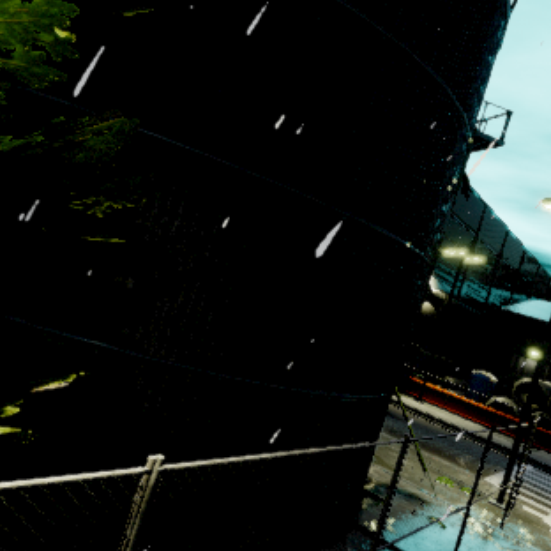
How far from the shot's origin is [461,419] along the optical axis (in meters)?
37.3

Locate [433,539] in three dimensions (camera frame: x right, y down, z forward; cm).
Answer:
(344, 586, 1398)

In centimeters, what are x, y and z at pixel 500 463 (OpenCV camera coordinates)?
(988, 825, 2792)

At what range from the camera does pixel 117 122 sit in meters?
4.29

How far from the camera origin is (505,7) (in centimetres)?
1309

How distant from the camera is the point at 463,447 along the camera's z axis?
28.6m

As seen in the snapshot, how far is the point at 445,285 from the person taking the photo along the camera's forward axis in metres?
43.2

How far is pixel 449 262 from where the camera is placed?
140ft

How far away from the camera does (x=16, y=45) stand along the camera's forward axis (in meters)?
3.78

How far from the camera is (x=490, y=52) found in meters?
12.9

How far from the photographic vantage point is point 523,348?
1754 inches

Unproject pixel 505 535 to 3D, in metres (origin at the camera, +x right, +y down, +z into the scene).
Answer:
(5.83, 6.64, 16.32)
